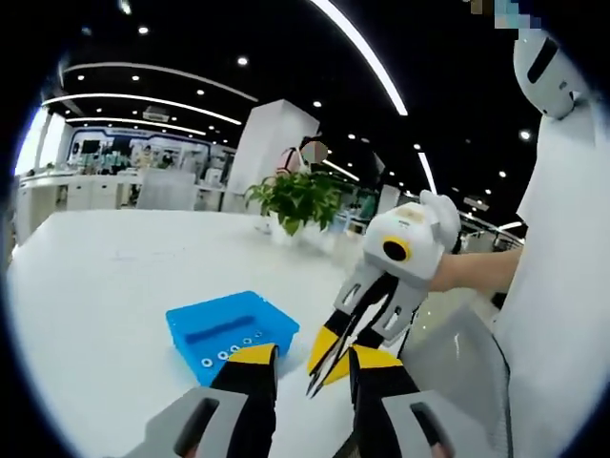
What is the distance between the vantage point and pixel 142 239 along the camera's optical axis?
1.527 ft

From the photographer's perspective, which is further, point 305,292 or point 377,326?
point 305,292

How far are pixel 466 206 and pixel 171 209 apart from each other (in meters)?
5.108

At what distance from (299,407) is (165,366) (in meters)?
0.186

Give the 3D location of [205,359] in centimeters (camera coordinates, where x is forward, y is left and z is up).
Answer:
(21.8, 15.2, -15.5)

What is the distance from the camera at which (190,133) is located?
355.1 cm

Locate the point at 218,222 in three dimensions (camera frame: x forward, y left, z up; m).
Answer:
(0.887, 0.461, 0.120)

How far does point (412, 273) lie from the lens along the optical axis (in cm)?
16.2

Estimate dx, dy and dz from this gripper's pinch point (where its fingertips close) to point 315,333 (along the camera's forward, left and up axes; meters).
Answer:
(0.245, 0.001, -0.105)

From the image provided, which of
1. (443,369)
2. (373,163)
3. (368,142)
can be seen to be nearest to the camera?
(443,369)

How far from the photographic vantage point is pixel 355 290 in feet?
0.651

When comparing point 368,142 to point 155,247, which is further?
point 368,142

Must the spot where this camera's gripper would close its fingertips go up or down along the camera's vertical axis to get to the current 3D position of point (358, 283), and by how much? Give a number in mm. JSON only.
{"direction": "up", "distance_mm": 22}

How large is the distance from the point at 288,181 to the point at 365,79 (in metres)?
2.309

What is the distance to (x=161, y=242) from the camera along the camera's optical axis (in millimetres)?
501

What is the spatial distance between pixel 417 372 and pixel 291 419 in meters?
0.226

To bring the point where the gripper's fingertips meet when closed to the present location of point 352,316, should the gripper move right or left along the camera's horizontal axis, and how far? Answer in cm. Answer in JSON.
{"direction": "right", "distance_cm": 3.3}

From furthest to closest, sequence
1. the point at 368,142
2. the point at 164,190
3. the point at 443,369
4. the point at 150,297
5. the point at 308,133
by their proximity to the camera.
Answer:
the point at 368,142 → the point at 308,133 → the point at 164,190 → the point at 150,297 → the point at 443,369

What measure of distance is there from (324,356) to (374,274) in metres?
0.095

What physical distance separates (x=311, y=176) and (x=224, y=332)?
2.194 ft

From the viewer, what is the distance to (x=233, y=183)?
3.154 meters

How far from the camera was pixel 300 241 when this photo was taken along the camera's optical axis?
96.5cm

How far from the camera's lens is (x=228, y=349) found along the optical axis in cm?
25.3

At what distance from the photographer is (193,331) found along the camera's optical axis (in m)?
0.250

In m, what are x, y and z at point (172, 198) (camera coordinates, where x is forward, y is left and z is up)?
(1.294, 1.151, 0.394)

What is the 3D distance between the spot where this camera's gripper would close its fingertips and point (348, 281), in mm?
98

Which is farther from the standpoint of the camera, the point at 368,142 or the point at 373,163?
the point at 368,142
